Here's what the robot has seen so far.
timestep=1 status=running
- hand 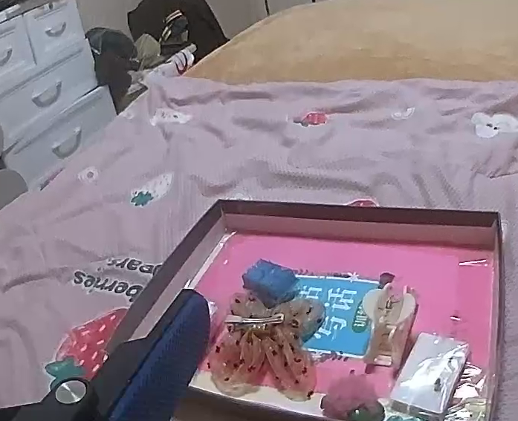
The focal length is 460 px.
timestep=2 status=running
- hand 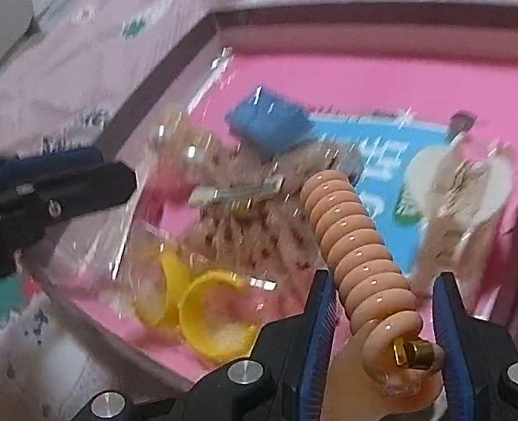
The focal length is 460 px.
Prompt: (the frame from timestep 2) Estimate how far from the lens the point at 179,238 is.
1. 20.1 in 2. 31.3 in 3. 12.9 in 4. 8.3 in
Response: 4. 8.3 in

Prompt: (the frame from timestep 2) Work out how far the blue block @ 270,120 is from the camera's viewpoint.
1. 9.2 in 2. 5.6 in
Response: 1. 9.2 in

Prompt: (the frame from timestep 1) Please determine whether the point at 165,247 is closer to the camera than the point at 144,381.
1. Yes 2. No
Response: 2. No

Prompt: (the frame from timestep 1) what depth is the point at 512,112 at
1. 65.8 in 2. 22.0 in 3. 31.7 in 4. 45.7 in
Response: 2. 22.0 in

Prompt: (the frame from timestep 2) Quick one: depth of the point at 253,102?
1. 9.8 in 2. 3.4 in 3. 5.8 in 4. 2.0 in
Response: 1. 9.8 in

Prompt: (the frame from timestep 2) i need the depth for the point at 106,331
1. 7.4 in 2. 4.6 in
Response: 1. 7.4 in

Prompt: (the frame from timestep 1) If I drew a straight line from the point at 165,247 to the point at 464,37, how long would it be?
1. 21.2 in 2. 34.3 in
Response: 2. 34.3 in

